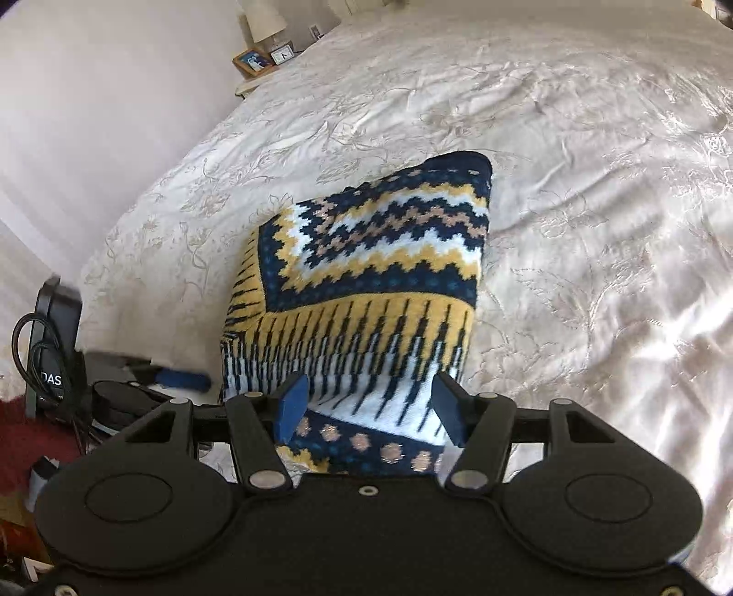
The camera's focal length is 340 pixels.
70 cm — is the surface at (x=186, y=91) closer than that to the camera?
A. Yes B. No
B. No
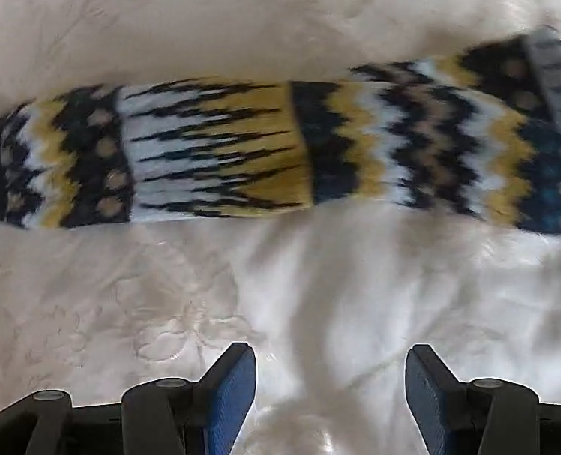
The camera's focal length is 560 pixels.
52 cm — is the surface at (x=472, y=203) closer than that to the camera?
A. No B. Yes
B. Yes
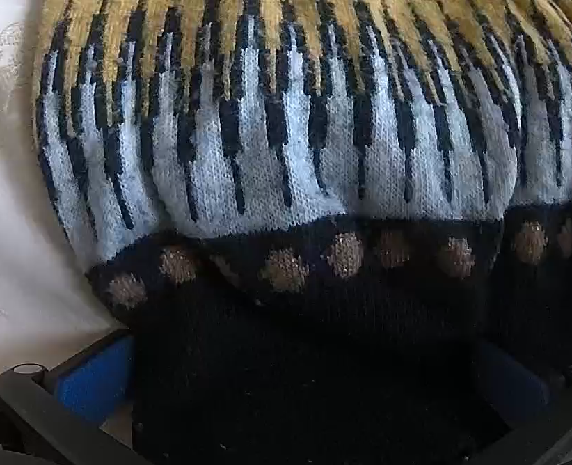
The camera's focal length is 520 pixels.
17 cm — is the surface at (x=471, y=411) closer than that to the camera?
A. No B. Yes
B. Yes
